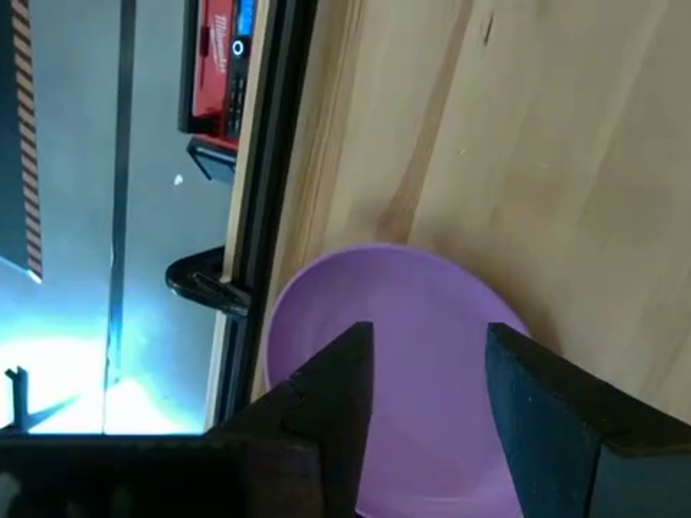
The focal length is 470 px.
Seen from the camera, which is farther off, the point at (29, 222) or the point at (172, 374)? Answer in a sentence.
The point at (29, 222) is the more distant one.
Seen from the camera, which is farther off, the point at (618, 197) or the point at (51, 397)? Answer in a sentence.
The point at (51, 397) is the more distant one.
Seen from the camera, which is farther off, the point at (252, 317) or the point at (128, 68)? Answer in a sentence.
The point at (128, 68) is the more distant one.
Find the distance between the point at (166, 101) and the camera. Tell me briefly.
Roughly 1.63 metres.
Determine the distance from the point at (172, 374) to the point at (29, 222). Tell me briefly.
Around 1.02 metres, point to point.
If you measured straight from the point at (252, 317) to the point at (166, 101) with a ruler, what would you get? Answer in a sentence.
The distance is about 1.50 metres.
